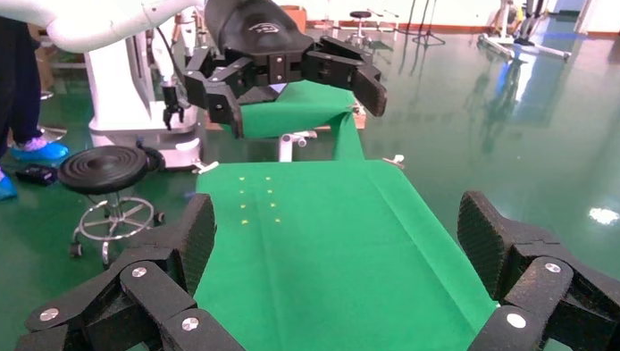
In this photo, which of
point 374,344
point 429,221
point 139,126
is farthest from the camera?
point 139,126

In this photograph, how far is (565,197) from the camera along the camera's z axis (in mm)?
2153

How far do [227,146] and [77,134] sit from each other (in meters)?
0.99

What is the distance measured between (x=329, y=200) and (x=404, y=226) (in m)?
0.20

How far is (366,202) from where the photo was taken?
97.5 centimetres

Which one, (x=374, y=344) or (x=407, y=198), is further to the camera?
(x=407, y=198)

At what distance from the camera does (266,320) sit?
663 mm

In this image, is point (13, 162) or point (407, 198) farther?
point (13, 162)

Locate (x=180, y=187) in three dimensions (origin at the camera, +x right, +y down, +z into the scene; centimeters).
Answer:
(-66.2, 6.0, 199.9)

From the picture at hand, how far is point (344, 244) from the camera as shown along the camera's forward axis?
32.98 inches

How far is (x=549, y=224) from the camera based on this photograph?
196.0cm

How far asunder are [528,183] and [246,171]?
1896 millimetres

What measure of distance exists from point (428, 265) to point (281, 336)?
1.094 ft

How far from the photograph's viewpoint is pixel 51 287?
4.660 ft

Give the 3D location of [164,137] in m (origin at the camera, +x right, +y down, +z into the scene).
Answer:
(-0.762, -0.197, 2.050)

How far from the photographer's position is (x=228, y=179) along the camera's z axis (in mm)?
1046

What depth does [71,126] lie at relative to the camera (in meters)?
2.60

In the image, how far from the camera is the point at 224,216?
35.70 inches

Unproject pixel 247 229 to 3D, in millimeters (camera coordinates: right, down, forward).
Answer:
(-138, 122, 868)

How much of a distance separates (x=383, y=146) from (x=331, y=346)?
2.12 m

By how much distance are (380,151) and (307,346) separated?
2067 mm

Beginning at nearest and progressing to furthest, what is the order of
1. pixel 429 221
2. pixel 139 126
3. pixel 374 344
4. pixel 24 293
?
pixel 374 344 < pixel 429 221 < pixel 24 293 < pixel 139 126

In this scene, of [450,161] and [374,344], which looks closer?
[374,344]
